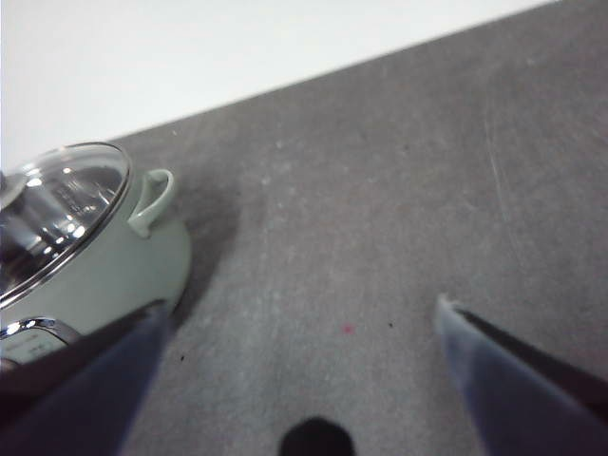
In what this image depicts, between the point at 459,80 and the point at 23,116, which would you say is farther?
the point at 23,116

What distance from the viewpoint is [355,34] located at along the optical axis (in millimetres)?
689

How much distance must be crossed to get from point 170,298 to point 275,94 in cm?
44.4

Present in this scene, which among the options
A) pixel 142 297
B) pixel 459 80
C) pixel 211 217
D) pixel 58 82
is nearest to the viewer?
pixel 142 297

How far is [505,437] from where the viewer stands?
99mm

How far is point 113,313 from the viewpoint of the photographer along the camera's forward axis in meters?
0.368

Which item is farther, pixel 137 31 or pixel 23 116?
pixel 23 116

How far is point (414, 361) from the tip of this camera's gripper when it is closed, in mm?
223

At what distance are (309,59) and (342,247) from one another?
16.27 inches

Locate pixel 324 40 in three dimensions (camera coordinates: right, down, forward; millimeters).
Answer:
(21, -302, 695)

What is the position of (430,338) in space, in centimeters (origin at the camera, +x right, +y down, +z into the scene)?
(9.4, 8.8, 33.7)

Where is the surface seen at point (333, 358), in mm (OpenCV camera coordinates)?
(18, 108, 351)

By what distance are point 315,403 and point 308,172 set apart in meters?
0.298

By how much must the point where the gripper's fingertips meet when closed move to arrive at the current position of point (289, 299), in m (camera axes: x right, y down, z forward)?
(-0.021, 0.044, 0.275)

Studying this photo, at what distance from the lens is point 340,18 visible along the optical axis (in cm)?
67.2

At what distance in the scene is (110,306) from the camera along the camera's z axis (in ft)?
1.194

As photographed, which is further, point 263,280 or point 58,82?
point 58,82

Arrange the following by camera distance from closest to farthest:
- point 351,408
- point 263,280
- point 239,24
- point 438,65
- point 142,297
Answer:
1. point 351,408
2. point 142,297
3. point 263,280
4. point 438,65
5. point 239,24

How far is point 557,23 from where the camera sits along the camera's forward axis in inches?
24.02

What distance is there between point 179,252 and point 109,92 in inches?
18.62

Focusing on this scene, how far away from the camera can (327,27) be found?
68.1cm

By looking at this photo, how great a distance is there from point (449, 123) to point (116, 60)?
1.804 feet

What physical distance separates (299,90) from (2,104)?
53.7 centimetres

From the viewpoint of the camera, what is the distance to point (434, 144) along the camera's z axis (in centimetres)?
50.4

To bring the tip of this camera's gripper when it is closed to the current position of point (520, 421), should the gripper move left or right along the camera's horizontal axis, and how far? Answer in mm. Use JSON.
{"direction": "right", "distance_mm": 46}

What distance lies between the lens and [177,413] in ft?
1.182

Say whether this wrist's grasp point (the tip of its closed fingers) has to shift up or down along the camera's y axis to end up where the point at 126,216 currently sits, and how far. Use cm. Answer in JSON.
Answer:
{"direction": "up", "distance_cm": 3.5}
